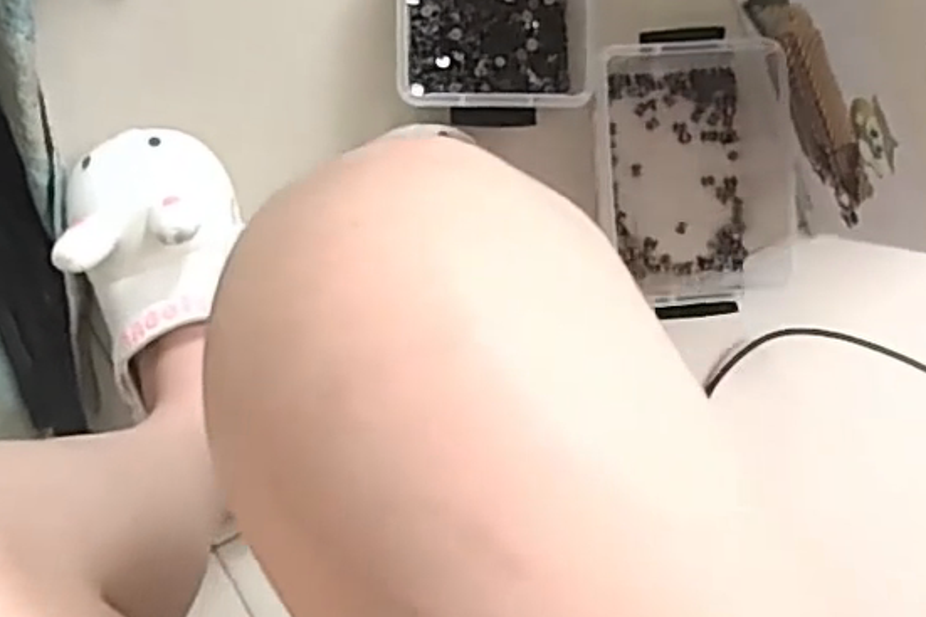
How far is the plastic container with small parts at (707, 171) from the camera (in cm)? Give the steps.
Edge pixels: (695, 42), (695, 302)
True size ≈ 17.9 cm
Size in pixels = 302 − 42 = 260 px
Focal length ≈ 940 px
Depth = focal length × true size / size in pixels = 940 × 17.9 / 260 = 64.7 cm
